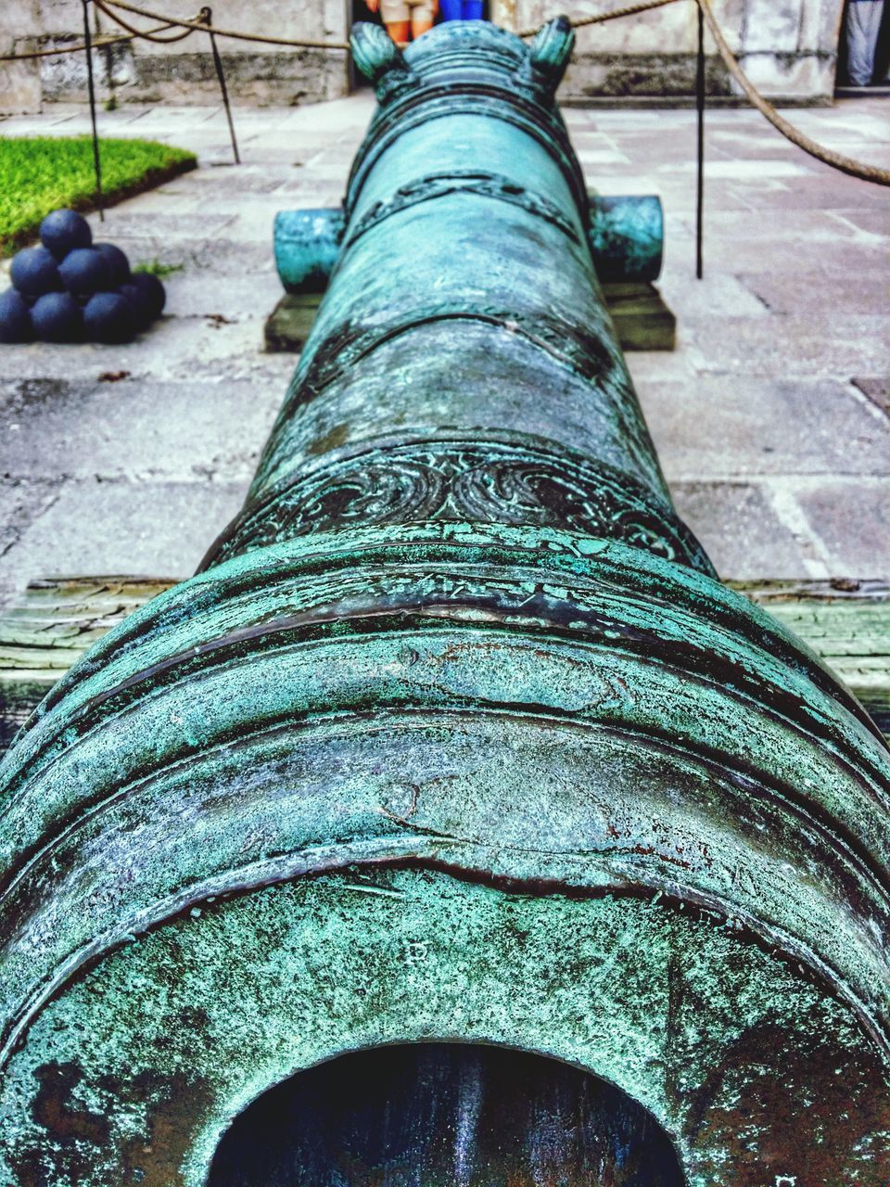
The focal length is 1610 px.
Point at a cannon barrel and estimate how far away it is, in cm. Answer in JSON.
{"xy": [608, 242], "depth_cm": 311.5}
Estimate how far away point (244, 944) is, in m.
1.377
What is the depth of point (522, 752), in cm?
140.4
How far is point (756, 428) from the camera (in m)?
2.942
